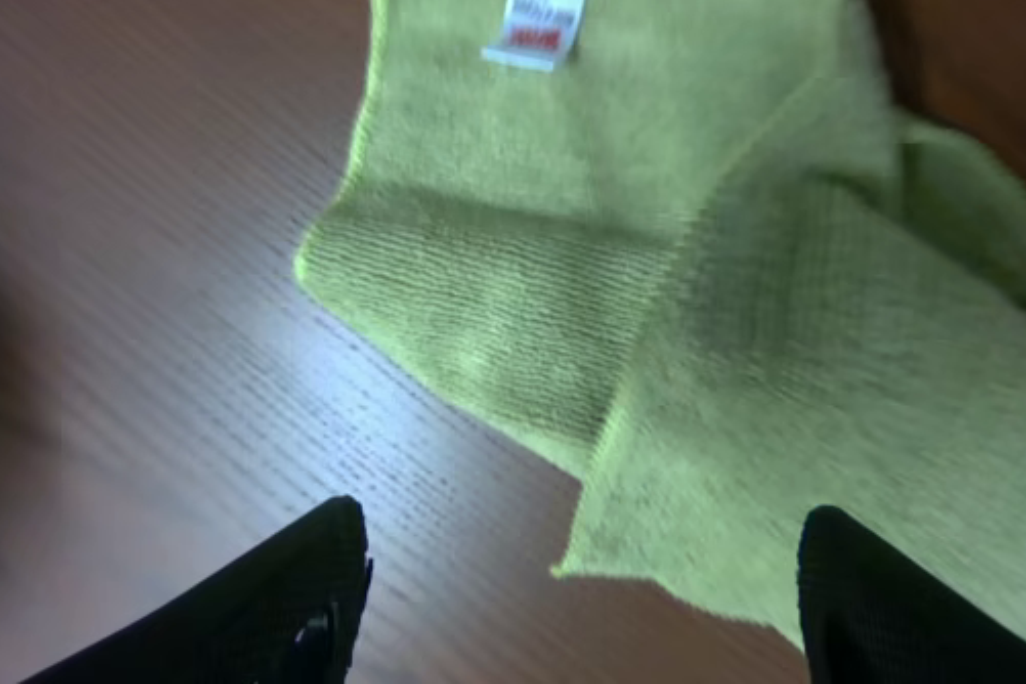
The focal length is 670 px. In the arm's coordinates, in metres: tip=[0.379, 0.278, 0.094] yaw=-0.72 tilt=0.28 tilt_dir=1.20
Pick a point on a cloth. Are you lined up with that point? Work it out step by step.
Cloth: pixel (791, 297)
Where the gripper would land: (605, 425)
Offset right in the picture ≈ 0.042 m
Offset up in the picture ≈ 0.028 m
Picture right, in the arm's axes = (cos(yaw), sin(yaw)) = (cos(-0.72), sin(-0.72)) = (0.752, -0.659)
Picture up, in the arm's axes = (-sin(yaw), cos(yaw)) = (0.659, 0.752)
Move = offset right · picture right + offset up · picture up = 0.042 · (0.752, -0.659) + 0.028 · (0.659, 0.752) = (0.050, -0.007) m
Goal = tip + move = (0.379, 0.278) + (0.050, -0.007) = (0.429, 0.271) m
Distance to move = √(0.050² + (-0.007)²) = 0.050 m
Lined up (within 0.02 m)? 0.050 ≥ 0.02, so no
